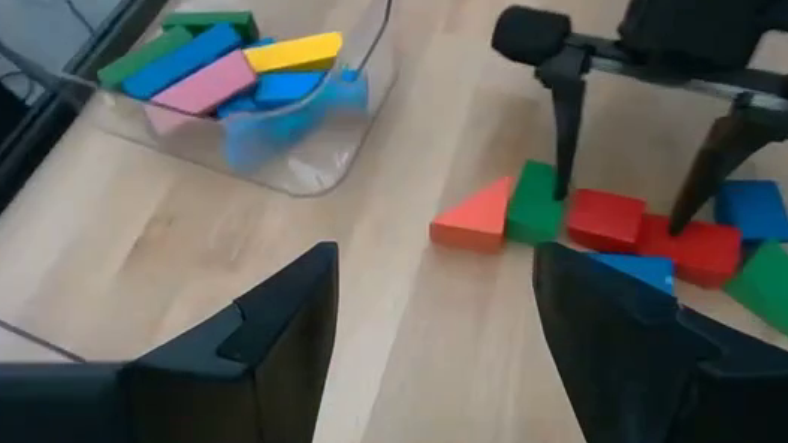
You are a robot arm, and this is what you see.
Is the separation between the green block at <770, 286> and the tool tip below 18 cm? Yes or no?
no

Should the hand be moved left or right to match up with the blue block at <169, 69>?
Left, judging by the image.

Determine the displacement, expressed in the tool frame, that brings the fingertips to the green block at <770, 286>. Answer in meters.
It's 0.190 m to the right, 0.079 m down and 0.123 m forward in the gripper's frame.

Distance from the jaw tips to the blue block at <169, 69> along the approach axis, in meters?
0.262 m forward.

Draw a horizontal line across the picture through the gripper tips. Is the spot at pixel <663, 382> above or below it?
The spot at pixel <663, 382> appears below the gripper tips in the picture.

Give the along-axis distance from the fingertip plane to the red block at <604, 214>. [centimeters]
Close to 16.1 cm.

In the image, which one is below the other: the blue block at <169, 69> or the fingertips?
In the image, the fingertips are below the blue block at <169, 69>.

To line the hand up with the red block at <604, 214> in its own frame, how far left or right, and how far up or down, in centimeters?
Aligning the claw with the red block at <604, 214> in the gripper frame takes 11.5 cm to the right and 5.4 cm down.

